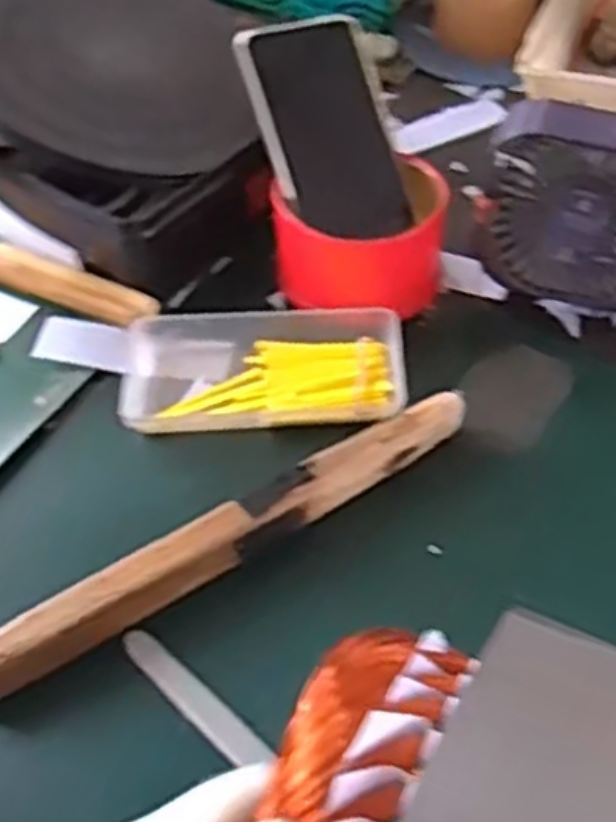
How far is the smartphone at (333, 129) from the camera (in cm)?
61.8
